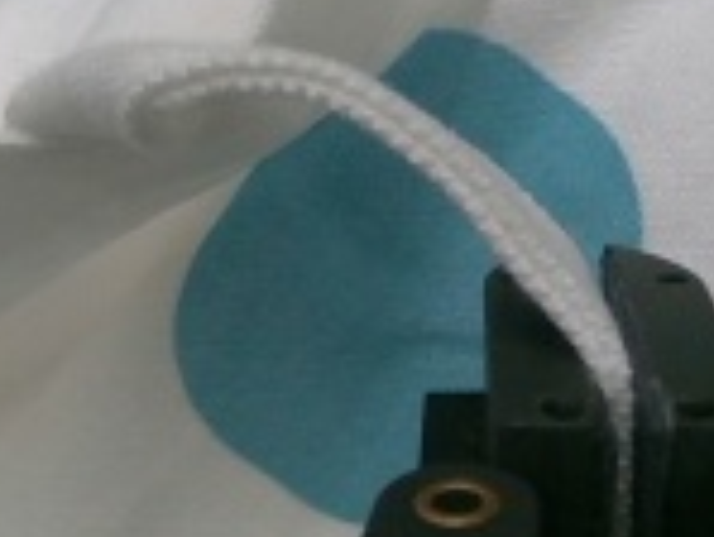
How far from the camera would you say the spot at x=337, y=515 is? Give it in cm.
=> 16.7cm
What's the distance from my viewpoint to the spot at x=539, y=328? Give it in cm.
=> 9.7cm
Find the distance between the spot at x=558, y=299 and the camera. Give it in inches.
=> 3.6in
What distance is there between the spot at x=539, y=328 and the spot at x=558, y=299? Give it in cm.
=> 0.5cm
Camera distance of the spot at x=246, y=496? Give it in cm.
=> 17.0cm
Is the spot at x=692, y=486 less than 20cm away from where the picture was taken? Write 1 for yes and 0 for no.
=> 1
